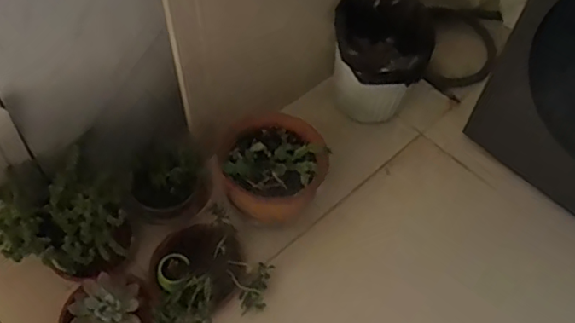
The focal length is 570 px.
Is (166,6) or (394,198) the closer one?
(166,6)

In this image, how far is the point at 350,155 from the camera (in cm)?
153.5

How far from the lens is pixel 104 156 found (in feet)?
4.046

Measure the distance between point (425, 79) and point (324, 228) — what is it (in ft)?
1.914

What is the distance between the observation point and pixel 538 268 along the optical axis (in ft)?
4.651

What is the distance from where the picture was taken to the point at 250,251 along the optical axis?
4.411 feet

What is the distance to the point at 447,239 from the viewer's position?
4.814 feet

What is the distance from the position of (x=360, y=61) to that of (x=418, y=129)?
25.0cm

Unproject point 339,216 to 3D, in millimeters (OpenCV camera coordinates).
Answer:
(133, 141, 1449)

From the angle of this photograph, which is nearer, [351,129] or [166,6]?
[166,6]

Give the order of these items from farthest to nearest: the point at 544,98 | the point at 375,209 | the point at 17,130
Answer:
the point at 375,209 → the point at 544,98 → the point at 17,130

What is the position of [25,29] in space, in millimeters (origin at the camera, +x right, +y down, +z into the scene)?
(-446, -225, 963)

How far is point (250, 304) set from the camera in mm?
1271

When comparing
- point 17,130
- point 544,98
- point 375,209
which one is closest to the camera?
point 17,130

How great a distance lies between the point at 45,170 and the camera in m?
1.170

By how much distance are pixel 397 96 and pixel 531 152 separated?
1.209 feet

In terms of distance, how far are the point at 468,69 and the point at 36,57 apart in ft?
4.150

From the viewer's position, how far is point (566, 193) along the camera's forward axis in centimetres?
141.0

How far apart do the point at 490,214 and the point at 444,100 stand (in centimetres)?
37.9

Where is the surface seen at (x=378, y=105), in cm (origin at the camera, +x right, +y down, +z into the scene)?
(24.7, -15.3, 156.1)

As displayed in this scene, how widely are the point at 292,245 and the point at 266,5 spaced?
584 mm

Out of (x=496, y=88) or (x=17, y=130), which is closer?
(x=17, y=130)

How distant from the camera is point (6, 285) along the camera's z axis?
1212 mm
